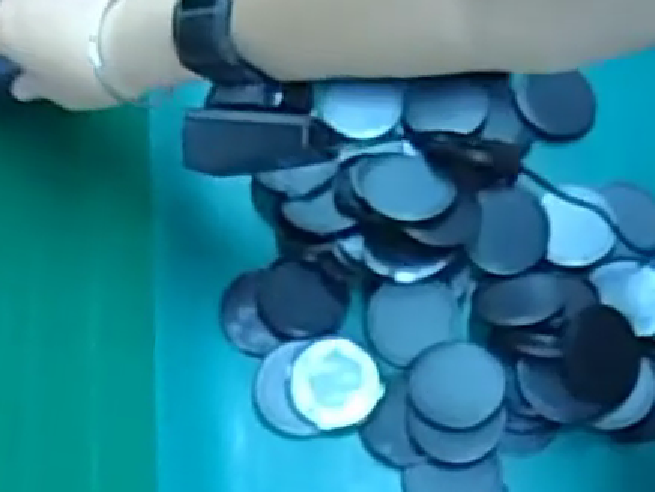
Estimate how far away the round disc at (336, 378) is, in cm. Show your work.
Edges: (289, 387), (385, 387)
Actual span ≈ 5.1 cm
Span in the image = 385 - 289 = 96 px
Focal length ≈ 1060 px
Depth = focal length × actual span / span in the image = 1060 × 5.1 / 96 = 56.3 cm
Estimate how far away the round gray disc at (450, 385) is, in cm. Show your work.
Edges: (407, 385), (506, 385)
Actual span ≈ 5.3 cm
Span in the image = 506 - 407 = 99 px
Depth = focal length × actual span / span in the image = 1060 × 5.3 / 99 = 56.7 cm
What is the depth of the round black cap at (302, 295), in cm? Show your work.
Edges: (256, 300), (346, 300)
Actual span ≈ 5.0 cm
Span in the image = 346 - 256 = 90 px
Depth = focal length × actual span / span in the image = 1060 × 5.0 / 90 = 58.9 cm
